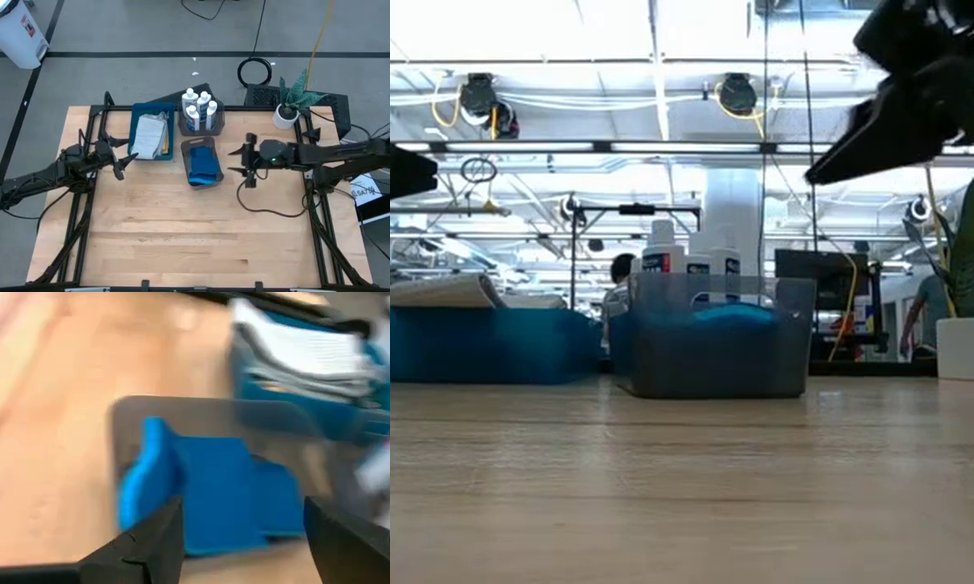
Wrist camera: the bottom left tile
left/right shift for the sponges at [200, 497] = left 3cm
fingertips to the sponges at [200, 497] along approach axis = 12cm
